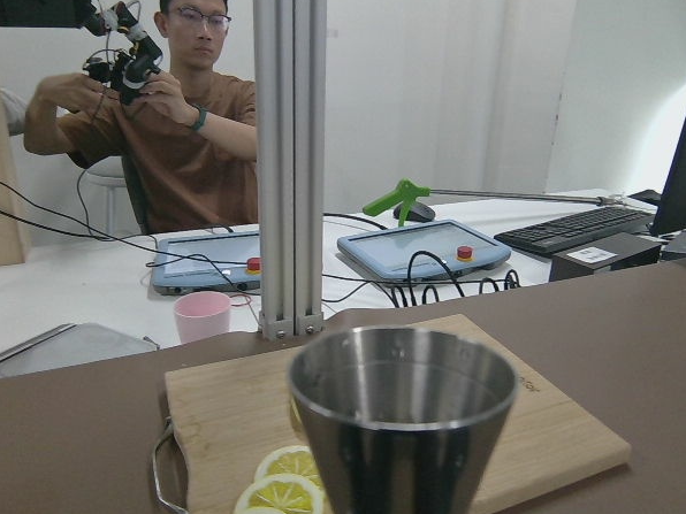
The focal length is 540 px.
Find the metal jigger. Give the pixel, then the depth in centimetres.
=> (404, 434), 14.4 cm
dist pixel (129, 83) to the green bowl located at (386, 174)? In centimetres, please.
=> Not visible.
Which of pixel (303, 189) and pixel (442, 124) is at the front, depth-wise?
=> Pixel (303, 189).
the depth at pixel (632, 276)? In centimetres, please.
=> Around 77.0 cm.
